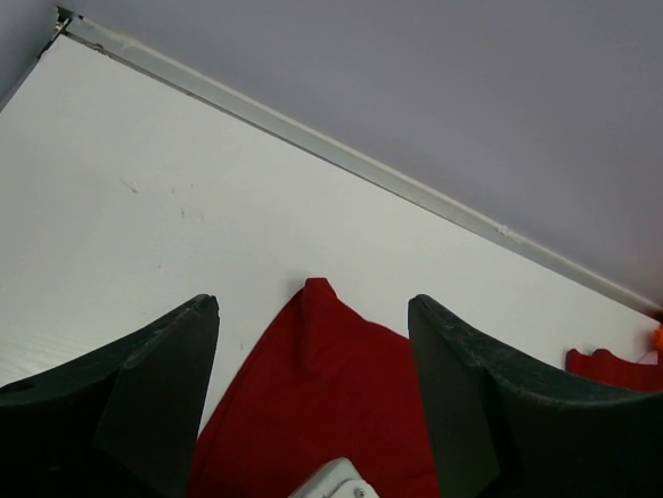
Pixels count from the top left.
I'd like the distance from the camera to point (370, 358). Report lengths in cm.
The camera is 46.9 centimeters from point (370, 358).
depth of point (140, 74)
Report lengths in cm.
Somewhere near 48.1 centimeters.
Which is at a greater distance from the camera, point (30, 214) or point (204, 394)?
point (30, 214)
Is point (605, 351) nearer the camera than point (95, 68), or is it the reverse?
Point (95, 68), by the look of it.
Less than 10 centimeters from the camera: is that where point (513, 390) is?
Yes
